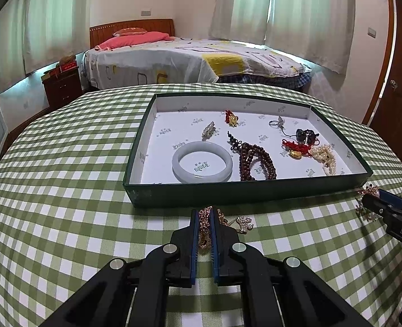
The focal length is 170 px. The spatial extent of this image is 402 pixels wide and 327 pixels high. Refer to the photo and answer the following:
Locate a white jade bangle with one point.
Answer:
(203,161)

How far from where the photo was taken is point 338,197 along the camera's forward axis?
0.573ft

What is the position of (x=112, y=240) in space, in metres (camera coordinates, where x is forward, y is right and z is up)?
(0.130, -0.080, -0.068)

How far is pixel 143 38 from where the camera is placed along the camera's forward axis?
1593 millimetres

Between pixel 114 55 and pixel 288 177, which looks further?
pixel 114 55

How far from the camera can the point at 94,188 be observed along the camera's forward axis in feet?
0.562

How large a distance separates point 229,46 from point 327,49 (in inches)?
37.78

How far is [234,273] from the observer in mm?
63

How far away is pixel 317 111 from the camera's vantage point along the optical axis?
0.972ft

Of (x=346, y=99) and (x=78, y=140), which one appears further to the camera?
(x=346, y=99)

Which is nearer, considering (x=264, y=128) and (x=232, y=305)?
(x=232, y=305)

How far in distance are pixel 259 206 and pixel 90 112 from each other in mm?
378

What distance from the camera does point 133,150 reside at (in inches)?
6.72

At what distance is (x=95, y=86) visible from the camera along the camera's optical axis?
4.703ft

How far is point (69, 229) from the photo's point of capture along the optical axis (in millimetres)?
129

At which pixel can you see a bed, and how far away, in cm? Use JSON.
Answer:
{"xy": [189, 58], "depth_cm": 54.0}

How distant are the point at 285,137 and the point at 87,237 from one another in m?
0.308

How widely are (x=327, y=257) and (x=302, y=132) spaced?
20.9cm

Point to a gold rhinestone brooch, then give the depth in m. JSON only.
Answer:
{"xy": [204, 228], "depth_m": 0.127}

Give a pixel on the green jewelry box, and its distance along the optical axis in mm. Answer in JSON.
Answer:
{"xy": [231, 192], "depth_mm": 150}

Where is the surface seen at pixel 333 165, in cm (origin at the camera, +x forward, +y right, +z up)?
(20.6, 19.9, 0.0)
